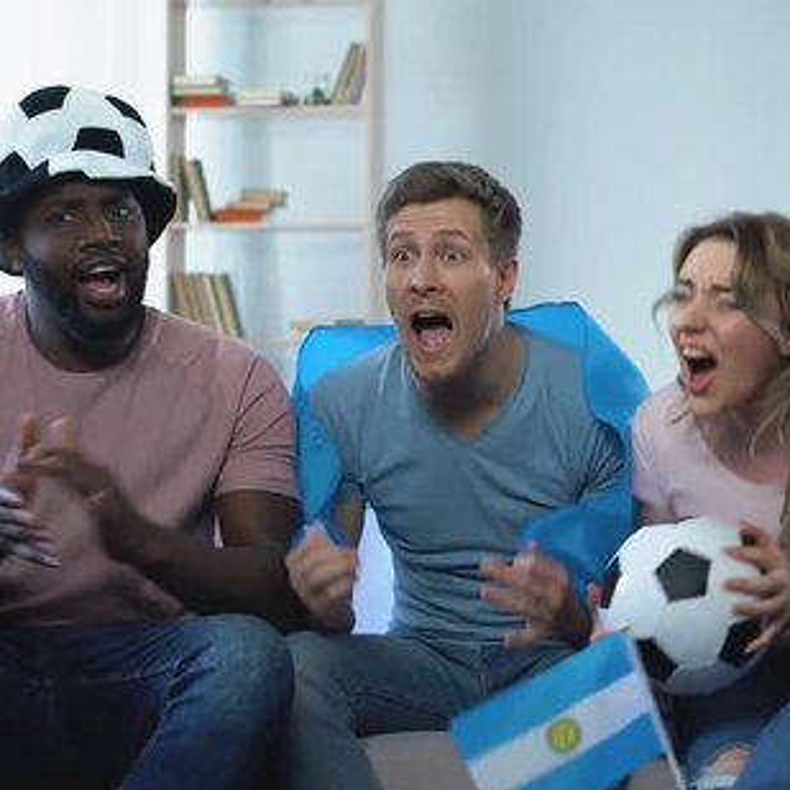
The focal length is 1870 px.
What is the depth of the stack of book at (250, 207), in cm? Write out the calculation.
Edge pixels: (218, 207), (283, 207)
Physical size ≈ 20.1 cm
Apparent size = 283 − 218 = 65 px
Distance from the camera = focal length × physical size ÷ apparent size = 1870 × 20.1 ÷ 65 = 578.3 cm
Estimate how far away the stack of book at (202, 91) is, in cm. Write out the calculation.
Edge pixels: (170, 91), (233, 92)
Physical size ≈ 19.1 cm
Apparent size = √((233 − 170)² + (92 − 91)²) = 63 px
Distance from the camera = focal length × physical size ÷ apparent size = 1870 × 19.1 ÷ 63 = 566.9 cm
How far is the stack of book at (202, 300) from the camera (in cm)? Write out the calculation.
Edge pixels: (170, 304), (238, 304)
Physical size ≈ 20.5 cm
Apparent size = 238 − 170 = 68 px
Distance from the camera = focal length × physical size ÷ apparent size = 1870 × 20.5 ÷ 68 = 563.8 cm
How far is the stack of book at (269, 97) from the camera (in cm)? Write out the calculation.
Edge pixels: (234, 97), (296, 97)
Physical size ≈ 18.8 cm
Apparent size = 296 − 234 = 62 px
Distance from the camera = focal length × physical size ÷ apparent size = 1870 × 18.8 ÷ 62 = 567.0 cm
